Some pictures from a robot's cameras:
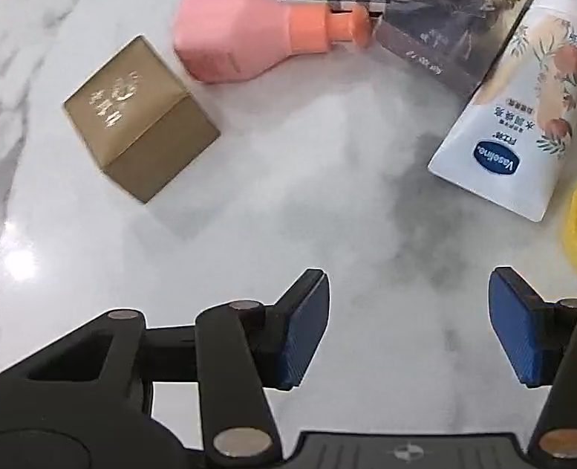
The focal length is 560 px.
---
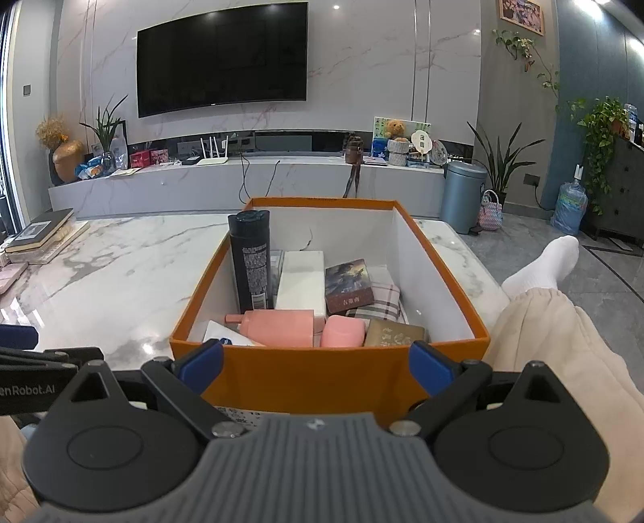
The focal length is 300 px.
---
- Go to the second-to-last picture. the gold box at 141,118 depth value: 10.1 inches
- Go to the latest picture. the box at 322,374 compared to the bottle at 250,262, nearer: the box
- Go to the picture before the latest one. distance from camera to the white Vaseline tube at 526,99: 9.0 inches
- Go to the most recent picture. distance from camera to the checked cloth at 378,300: 14.9 inches
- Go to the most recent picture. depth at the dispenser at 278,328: 11.3 inches
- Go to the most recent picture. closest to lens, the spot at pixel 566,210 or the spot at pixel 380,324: the spot at pixel 380,324
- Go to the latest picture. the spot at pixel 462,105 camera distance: 66.1 inches
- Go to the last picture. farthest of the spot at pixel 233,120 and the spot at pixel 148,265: the spot at pixel 233,120
